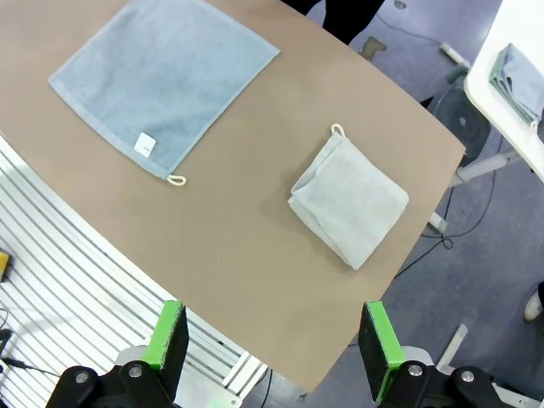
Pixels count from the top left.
Looking at this photo, what's the depth of the spot at pixel x=171, y=149? No need to be exact.
Answer: 0.60 meters.
Is the spot at pixel x=203, y=381 out past 0.4 meters from the camera? Return a boolean.
Answer: True
How far into the scene is the spot at pixel x=277, y=268, counting from the camera? No need to be exact.
Answer: 0.59 meters.
Where along the depth axis is the spot at pixel x=281, y=309, counting from the camera? No need to be exact.
Answer: 0.58 meters.
From this vantage point, how far off is the spot at pixel x=115, y=116? No need to be exact.
Answer: 0.59 meters.
Tell me the distance between the spot at pixel x=281, y=309 and the spot at pixel x=309, y=121. No need to be exact.
Answer: 0.34 meters.
